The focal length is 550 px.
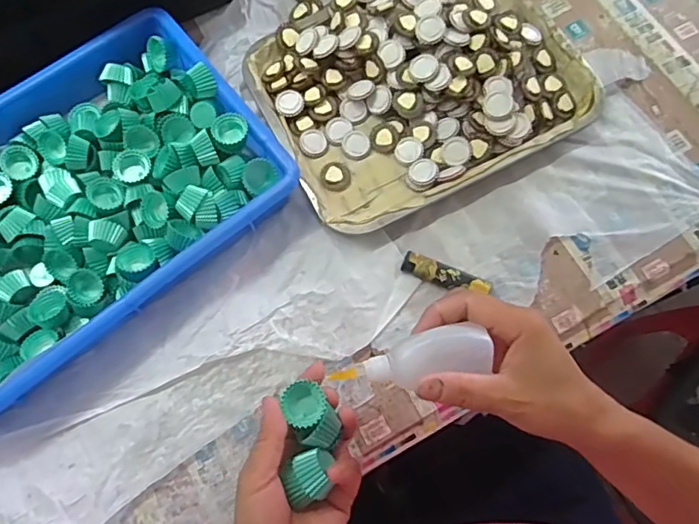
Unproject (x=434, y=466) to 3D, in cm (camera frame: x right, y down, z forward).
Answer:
(8.9, 21.6, 59.4)

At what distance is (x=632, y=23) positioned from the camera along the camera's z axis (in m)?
0.583

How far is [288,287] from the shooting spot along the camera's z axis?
50.1cm

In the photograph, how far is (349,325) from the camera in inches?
19.34

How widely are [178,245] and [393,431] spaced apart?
241 millimetres

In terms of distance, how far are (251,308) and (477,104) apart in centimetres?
28.4

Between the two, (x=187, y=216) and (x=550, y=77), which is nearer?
(x=187, y=216)

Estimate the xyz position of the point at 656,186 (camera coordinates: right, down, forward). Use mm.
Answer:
(284, -70, 528)

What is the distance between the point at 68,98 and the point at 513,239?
1.480 feet

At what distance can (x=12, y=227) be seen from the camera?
0.486 metres

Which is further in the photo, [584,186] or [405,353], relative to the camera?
[584,186]

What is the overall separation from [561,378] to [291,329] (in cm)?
23.1

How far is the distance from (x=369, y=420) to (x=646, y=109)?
1.319 ft

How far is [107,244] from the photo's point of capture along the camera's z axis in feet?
1.575

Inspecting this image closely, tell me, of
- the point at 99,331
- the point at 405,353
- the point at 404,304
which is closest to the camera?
the point at 405,353

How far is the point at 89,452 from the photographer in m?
0.463

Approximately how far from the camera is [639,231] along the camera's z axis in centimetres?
51.1

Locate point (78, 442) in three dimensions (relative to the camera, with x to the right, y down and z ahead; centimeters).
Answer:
(-23.2, 15.4, 46.6)

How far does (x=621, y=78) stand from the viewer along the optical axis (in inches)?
22.06

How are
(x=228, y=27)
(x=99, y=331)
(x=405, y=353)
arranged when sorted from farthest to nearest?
(x=228, y=27) > (x=99, y=331) > (x=405, y=353)

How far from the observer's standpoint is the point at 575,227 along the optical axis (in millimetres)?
519

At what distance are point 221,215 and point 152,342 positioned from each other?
12.9 centimetres
